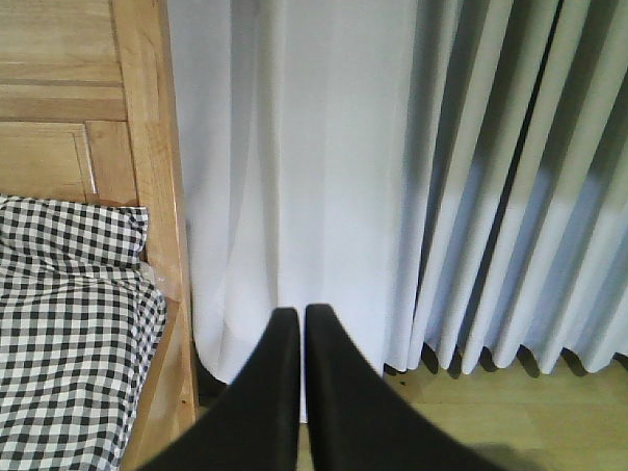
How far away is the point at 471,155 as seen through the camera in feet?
3.420

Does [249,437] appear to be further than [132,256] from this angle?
No

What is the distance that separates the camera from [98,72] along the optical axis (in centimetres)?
72.9

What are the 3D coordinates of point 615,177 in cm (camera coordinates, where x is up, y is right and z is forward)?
(12.1, 62.0, 108.7)

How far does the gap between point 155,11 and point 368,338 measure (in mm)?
727

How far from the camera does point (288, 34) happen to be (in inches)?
30.83

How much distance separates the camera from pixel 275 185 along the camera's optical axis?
88.8 centimetres

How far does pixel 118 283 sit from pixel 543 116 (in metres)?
0.821

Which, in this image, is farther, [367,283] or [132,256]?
[367,283]

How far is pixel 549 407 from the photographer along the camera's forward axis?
4.307 ft

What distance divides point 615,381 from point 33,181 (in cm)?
144.0

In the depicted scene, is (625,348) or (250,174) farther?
(625,348)

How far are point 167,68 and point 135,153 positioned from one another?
14.1 cm

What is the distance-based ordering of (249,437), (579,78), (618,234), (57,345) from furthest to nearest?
(618,234), (579,78), (57,345), (249,437)

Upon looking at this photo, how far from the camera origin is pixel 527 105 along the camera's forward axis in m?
0.985

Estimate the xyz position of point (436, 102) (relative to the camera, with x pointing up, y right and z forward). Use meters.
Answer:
(0.249, 0.228, 0.963)

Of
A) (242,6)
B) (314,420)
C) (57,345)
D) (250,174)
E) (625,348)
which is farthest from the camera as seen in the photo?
(625,348)

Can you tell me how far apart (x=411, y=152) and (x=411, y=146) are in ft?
0.044

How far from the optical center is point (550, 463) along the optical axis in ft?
3.879

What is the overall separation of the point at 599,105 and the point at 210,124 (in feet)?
2.440

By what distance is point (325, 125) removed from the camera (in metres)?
0.902

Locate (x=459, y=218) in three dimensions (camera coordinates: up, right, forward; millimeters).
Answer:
(37, 322, 1157)

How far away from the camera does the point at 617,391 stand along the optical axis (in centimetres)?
136.9
